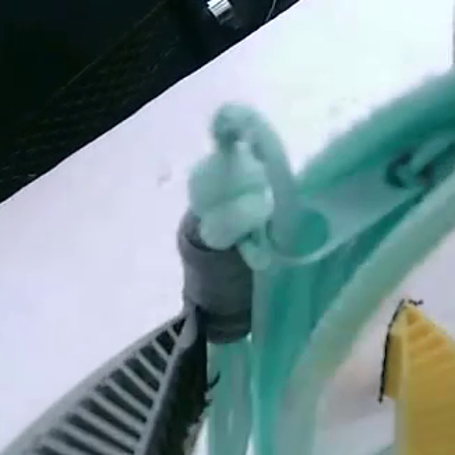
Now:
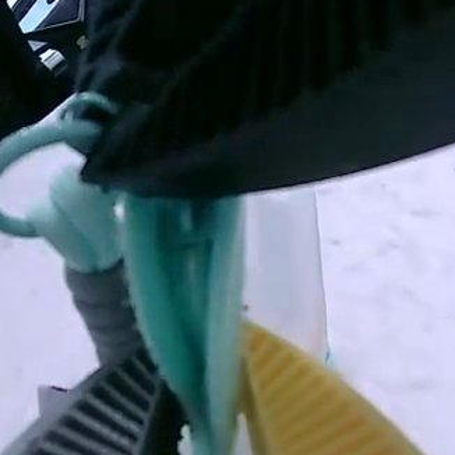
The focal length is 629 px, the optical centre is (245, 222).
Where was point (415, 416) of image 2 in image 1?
out of view
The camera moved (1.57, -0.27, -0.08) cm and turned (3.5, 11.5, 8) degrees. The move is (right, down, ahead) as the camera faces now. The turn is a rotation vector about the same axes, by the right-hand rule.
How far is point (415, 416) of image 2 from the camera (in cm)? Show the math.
Match in image 1: out of view, so can't triangulate
Estimated depth ≈ 27.6 cm
